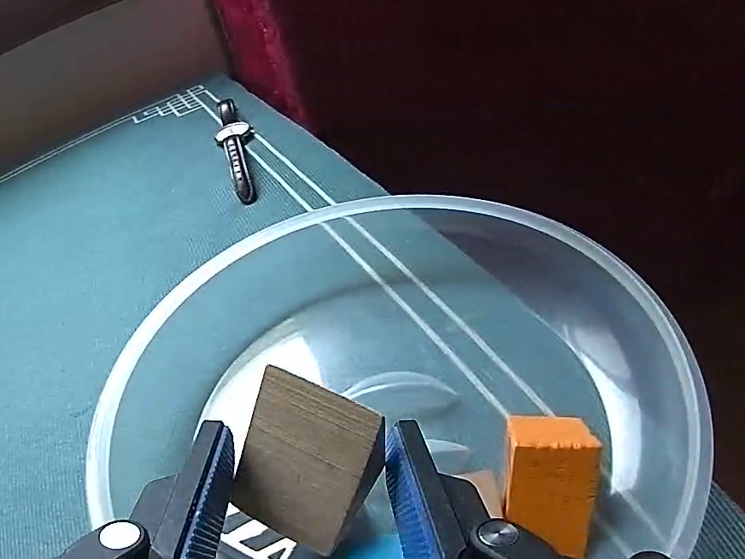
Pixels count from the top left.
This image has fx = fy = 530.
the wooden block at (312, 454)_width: 29 mm
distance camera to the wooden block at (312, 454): 111 mm
